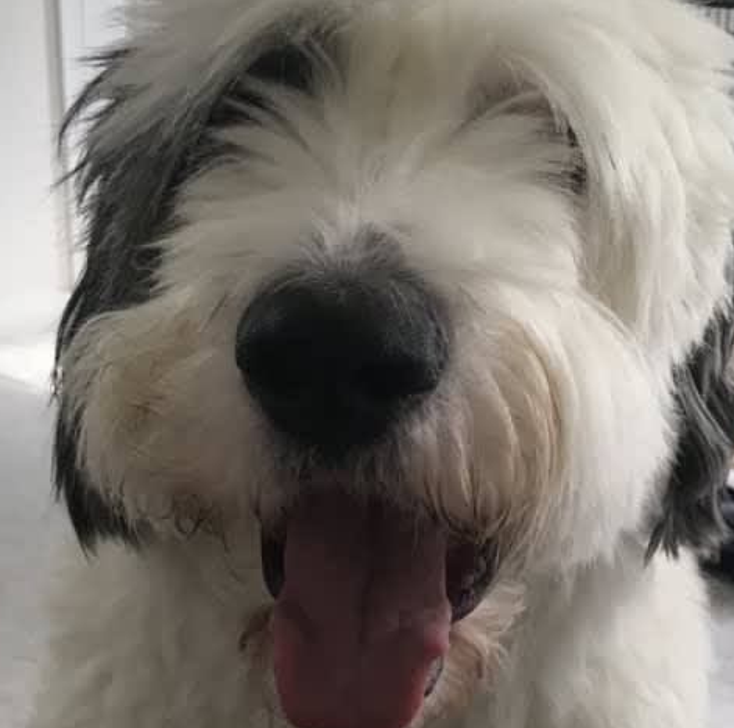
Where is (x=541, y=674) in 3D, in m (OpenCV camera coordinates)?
(0.13, 0.23, 1.02)

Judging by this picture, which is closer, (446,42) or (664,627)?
(446,42)

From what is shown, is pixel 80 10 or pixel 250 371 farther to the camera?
pixel 80 10

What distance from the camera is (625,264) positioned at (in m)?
0.97

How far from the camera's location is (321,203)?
866 mm

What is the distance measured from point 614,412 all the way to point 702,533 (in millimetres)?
283

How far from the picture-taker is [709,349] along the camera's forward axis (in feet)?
3.55

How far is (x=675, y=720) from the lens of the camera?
109cm

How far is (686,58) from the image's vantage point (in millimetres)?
1003

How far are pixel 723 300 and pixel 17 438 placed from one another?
88.1 inches

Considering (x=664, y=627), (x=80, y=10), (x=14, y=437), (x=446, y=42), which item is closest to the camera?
(x=446, y=42)

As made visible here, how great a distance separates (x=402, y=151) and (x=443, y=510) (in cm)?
25

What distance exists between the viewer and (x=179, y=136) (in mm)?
972

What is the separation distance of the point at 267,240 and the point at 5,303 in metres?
3.04

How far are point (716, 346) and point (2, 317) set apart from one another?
2.93 meters

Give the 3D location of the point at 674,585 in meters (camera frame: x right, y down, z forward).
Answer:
(0.26, 0.19, 1.17)

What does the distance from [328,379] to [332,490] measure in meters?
0.09

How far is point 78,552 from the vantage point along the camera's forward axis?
120 centimetres

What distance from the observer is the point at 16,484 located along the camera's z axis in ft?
9.16

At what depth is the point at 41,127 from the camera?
145 inches

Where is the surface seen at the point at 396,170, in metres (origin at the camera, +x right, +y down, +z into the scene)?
(0.02, -0.13, 0.90)

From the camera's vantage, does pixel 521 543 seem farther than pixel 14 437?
No

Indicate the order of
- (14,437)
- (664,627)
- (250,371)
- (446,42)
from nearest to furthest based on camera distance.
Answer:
(250,371) < (446,42) < (664,627) < (14,437)
